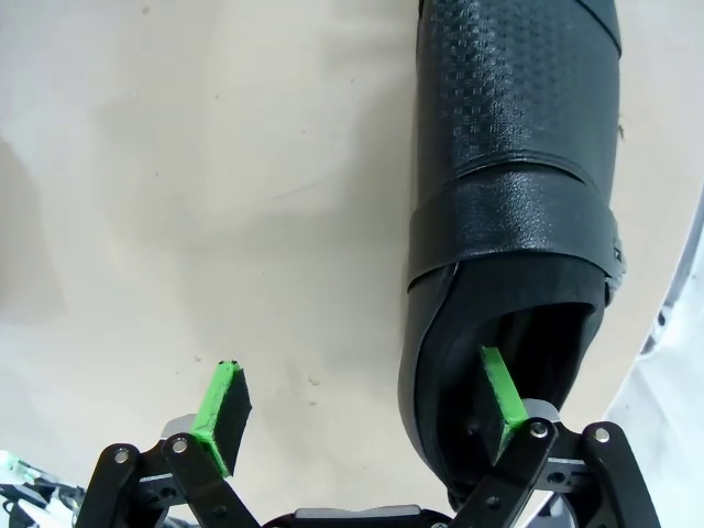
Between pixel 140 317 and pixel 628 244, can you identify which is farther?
pixel 140 317

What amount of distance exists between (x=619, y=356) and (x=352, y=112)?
0.230 meters

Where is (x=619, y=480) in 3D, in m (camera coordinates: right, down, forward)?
(0.061, 0.047, 0.068)

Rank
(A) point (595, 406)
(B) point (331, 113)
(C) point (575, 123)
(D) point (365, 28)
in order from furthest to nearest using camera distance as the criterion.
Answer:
(A) point (595, 406) > (B) point (331, 113) > (D) point (365, 28) > (C) point (575, 123)

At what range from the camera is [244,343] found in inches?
9.26

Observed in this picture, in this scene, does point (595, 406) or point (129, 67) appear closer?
point (129, 67)

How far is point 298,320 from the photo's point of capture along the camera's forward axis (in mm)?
223

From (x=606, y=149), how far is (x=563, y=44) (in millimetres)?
39

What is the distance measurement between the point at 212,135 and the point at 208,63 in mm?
35

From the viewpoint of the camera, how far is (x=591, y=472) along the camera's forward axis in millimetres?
79

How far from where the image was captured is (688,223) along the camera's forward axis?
174 millimetres

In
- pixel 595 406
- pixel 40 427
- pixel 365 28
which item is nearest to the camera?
pixel 365 28

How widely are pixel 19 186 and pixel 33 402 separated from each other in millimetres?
253

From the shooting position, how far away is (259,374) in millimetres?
248

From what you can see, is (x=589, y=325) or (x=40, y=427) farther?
(x=40, y=427)

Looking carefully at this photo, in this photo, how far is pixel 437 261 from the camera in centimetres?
11.0

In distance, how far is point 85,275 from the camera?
0.219 meters

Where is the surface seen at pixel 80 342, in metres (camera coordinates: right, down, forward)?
(-0.207, 0.050, 0.250)

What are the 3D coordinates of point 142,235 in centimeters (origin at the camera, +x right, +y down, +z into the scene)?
(-11.9, -2.3, 20.2)

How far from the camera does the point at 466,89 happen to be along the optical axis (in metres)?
0.107

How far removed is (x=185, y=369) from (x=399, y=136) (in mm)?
202

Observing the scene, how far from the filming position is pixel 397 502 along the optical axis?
32.2cm

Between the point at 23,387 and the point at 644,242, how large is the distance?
1.751 feet
